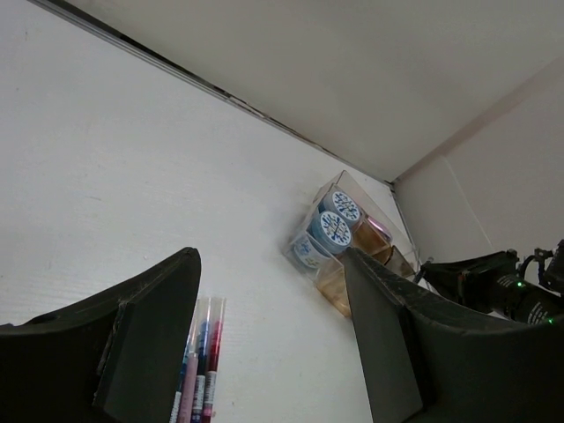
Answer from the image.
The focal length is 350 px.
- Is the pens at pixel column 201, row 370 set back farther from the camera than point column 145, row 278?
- Yes
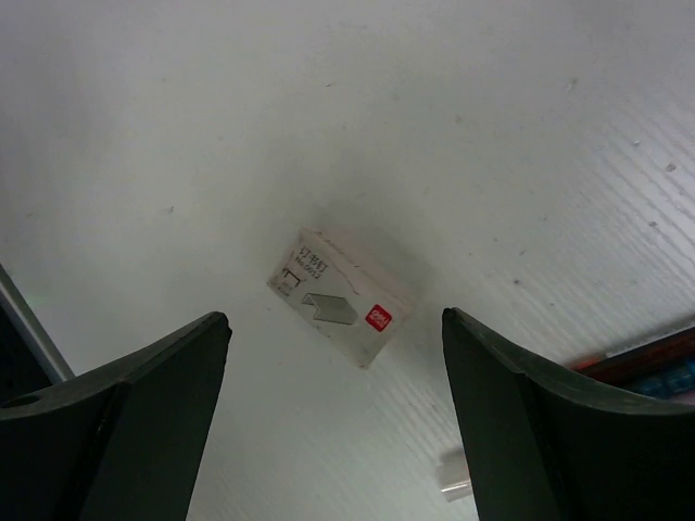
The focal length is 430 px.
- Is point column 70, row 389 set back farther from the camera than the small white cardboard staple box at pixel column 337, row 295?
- No
